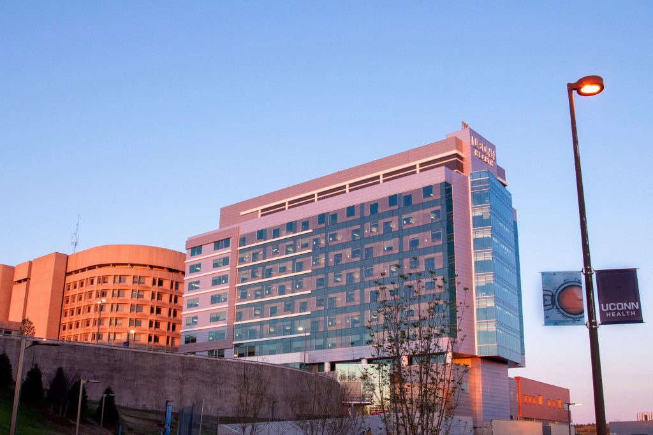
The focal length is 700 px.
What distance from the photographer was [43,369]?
7162 cm

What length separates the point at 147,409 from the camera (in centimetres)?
7681

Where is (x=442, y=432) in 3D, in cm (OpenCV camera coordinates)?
(951, 1765, 5775)

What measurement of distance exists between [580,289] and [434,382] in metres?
6.36

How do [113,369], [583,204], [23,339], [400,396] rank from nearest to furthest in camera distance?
[583,204] → [400,396] → [23,339] → [113,369]

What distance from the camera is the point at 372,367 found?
25578 mm

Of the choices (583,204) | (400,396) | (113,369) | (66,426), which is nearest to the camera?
(583,204)

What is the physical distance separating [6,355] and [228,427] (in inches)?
962

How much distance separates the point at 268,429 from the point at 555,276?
5020 centimetres

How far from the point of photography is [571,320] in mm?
16188

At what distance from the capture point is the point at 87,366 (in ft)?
245

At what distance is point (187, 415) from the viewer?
32.0 meters

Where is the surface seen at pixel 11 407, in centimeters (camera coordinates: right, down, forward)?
(-2735, 1653, 6097)

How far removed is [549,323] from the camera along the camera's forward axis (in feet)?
53.9

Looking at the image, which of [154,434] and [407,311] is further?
[154,434]

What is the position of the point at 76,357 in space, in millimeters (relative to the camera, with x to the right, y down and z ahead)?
(-26499, 14891, 74625)

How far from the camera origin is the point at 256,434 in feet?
194

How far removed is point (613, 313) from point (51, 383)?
208ft

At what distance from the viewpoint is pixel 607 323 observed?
1562cm

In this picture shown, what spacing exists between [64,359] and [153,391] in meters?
10.4

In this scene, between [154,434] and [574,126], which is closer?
[574,126]

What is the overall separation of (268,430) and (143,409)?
20.3 m

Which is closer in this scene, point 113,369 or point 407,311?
point 407,311
